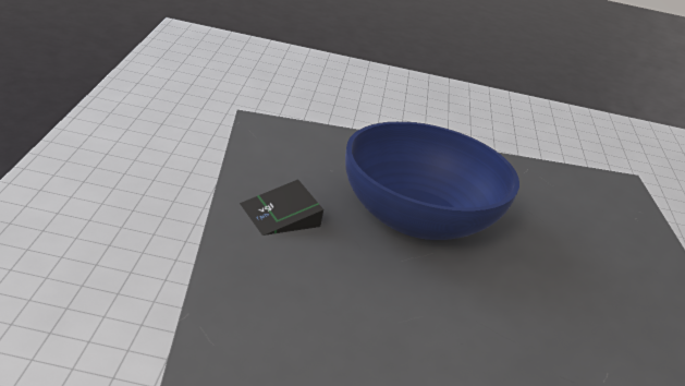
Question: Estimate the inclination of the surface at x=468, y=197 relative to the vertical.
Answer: 49°

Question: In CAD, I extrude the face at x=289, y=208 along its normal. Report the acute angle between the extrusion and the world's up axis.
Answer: 18°

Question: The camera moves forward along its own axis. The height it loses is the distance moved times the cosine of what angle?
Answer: 60°

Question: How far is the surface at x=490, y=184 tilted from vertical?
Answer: 28°

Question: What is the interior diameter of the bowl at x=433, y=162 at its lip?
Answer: 13.0 cm

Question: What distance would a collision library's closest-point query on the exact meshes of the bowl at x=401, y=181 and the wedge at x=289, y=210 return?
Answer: 2.8 cm

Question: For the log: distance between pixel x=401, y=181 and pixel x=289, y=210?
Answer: 12.1 cm

